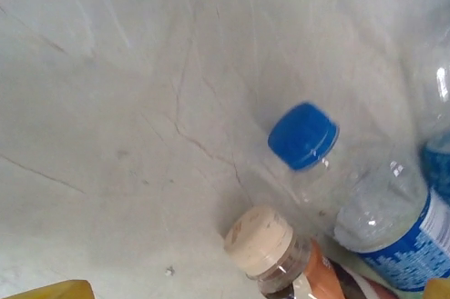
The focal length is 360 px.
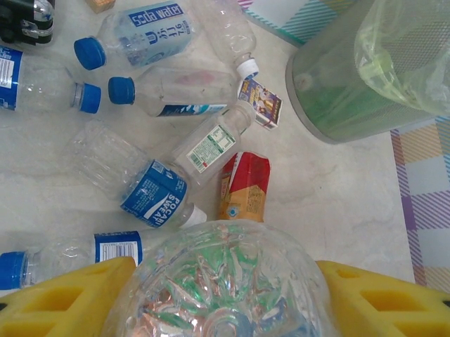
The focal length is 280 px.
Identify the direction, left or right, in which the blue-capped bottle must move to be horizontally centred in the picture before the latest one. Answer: left
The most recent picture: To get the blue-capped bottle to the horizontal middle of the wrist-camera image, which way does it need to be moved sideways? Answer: right
